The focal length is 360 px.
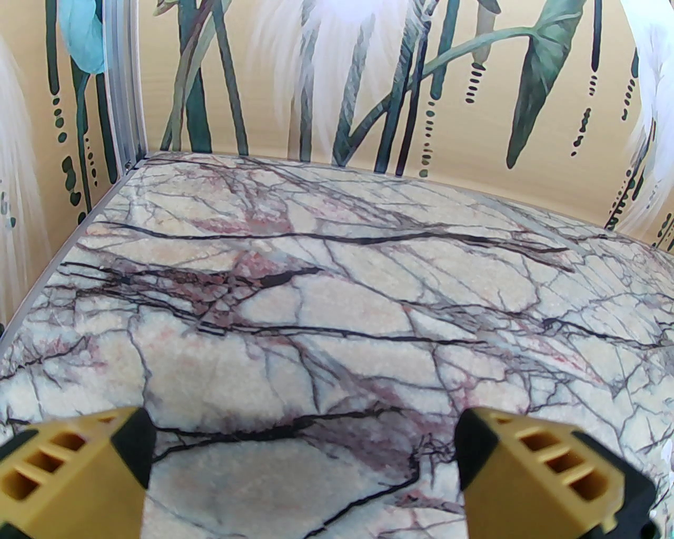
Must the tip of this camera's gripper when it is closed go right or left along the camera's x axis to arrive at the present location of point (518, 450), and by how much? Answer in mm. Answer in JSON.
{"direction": "right", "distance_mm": 54}

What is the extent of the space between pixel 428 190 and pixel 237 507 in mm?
366

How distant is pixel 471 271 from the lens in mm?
289

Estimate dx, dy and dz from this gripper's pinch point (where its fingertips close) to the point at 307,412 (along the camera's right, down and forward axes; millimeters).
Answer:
(6, 42, 96)

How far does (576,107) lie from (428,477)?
1.545 ft

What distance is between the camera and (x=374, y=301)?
10.03 inches

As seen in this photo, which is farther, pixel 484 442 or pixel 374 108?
pixel 374 108

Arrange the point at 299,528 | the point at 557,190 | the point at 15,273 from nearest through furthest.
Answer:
the point at 299,528 → the point at 15,273 → the point at 557,190

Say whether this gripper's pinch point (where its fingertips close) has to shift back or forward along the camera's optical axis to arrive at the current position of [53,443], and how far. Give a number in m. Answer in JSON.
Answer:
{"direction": "back", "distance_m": 0.033}

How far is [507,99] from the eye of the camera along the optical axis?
13.61 inches

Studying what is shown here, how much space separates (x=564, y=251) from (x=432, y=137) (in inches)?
8.62

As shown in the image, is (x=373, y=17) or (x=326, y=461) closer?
(x=326, y=461)

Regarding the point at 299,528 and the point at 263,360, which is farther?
the point at 263,360

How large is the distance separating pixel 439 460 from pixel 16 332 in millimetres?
309

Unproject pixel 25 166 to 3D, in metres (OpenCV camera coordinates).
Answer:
(-0.282, -0.093, 0.253)

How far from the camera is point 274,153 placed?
44.0 centimetres

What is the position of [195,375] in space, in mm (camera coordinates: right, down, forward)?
(-67, 71, 198)

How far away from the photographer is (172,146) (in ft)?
1.46

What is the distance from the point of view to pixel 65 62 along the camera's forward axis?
0.874ft

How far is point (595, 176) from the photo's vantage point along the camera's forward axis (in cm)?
37.9

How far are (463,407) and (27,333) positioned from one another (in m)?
0.31

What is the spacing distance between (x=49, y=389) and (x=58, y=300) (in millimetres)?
80

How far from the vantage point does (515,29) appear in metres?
0.28

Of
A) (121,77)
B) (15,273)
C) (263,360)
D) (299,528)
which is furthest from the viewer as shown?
(121,77)

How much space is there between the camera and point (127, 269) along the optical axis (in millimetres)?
255

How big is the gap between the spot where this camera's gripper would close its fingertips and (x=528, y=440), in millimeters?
69

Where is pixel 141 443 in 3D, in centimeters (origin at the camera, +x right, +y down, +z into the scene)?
(-4.8, 5.4, 8.2)
